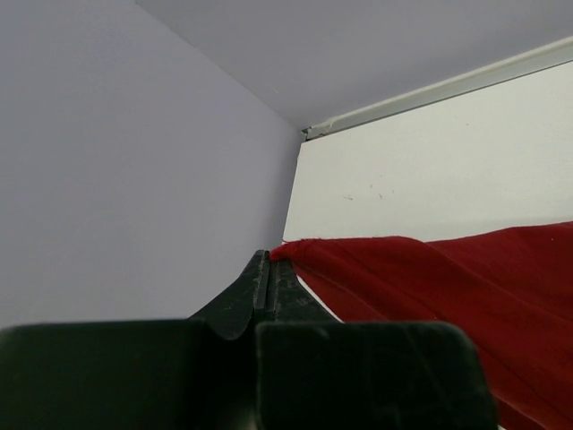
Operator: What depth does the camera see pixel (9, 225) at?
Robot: 36.9 centimeters.
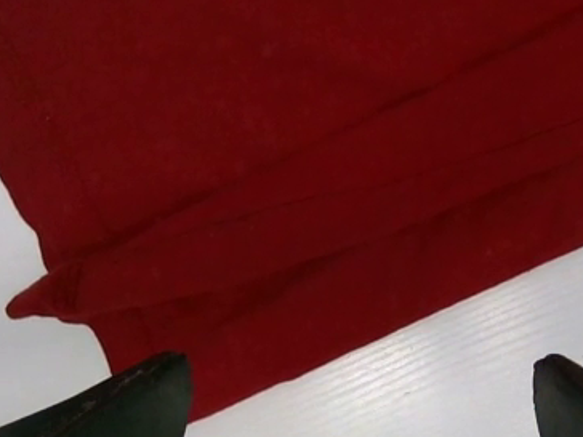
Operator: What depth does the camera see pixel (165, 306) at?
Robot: 27.5 centimeters.
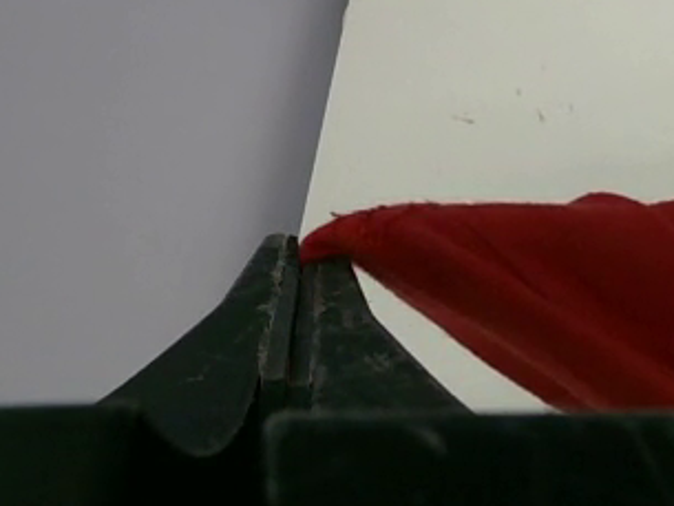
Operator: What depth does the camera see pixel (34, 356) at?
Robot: 51.5 centimeters.
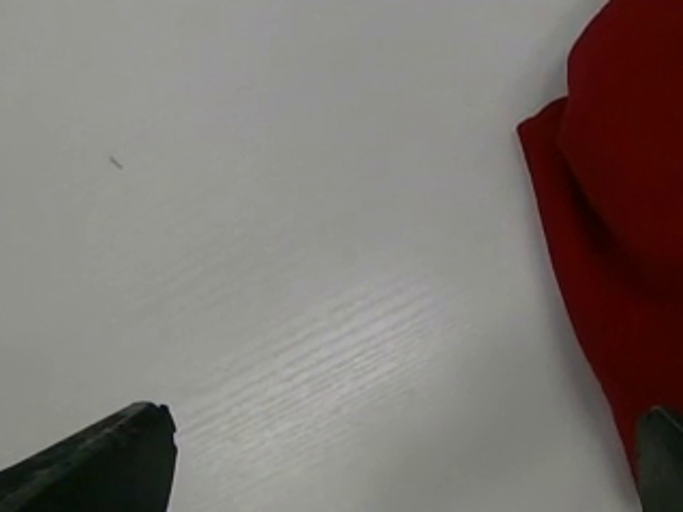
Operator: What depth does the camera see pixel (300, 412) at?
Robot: 32.4 centimeters.
